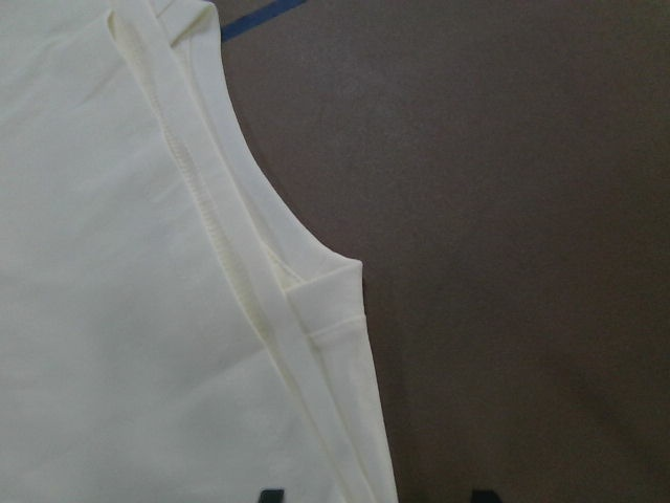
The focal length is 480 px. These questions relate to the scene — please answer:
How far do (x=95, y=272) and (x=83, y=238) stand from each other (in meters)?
0.020

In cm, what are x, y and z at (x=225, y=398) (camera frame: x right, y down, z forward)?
(-4.2, 5.7, 18.5)

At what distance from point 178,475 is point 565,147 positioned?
203 millimetres

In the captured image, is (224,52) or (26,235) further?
(224,52)

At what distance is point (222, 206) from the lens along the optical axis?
0.709 feet

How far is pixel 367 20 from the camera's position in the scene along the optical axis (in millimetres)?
248

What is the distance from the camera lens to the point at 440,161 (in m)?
0.213

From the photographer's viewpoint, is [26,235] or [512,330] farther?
[26,235]

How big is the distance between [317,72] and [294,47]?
2.1 cm

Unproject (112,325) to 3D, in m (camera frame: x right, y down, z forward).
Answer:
(-0.094, 0.032, 0.204)

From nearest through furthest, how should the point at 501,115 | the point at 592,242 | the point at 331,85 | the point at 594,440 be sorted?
the point at 594,440 → the point at 592,242 → the point at 501,115 → the point at 331,85

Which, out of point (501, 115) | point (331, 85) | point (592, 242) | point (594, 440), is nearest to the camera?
point (594, 440)

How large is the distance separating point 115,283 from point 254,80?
0.119 metres

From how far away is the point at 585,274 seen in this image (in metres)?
0.186

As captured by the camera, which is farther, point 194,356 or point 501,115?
point 501,115

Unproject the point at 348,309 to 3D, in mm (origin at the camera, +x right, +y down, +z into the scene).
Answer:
(5, 23, 190)

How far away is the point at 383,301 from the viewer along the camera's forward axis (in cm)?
19.4

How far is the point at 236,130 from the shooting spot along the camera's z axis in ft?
0.768

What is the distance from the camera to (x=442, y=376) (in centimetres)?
18.0

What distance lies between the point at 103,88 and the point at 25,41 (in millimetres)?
76

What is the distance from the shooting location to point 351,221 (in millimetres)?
209

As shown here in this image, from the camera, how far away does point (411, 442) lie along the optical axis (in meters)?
0.174

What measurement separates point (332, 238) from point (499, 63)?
4.55 inches
